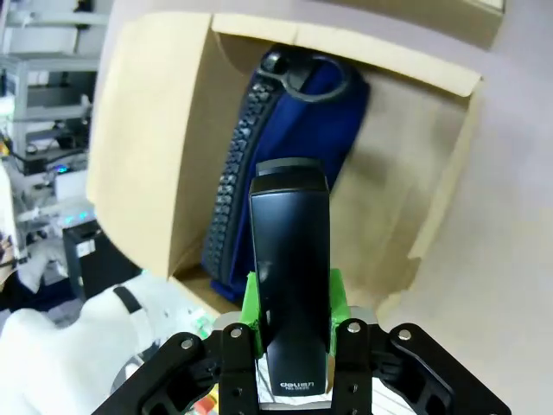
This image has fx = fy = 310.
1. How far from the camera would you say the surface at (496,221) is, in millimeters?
203 mm
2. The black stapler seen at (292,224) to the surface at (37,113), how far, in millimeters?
1903 mm
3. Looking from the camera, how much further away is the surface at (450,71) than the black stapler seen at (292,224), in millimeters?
23 mm
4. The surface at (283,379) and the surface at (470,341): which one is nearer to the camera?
The surface at (283,379)
